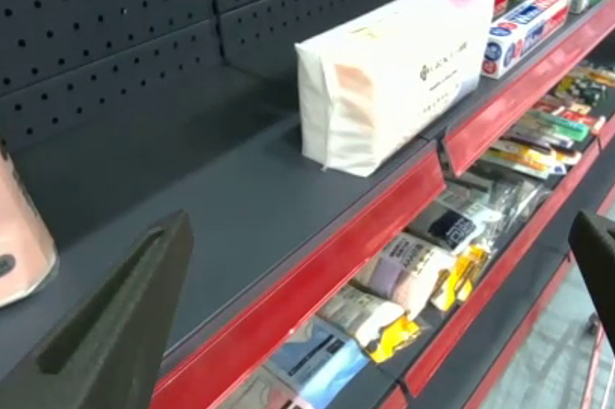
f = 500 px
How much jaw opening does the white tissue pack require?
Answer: around 10.5 centimeters
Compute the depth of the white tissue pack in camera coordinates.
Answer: around 36.6 centimeters
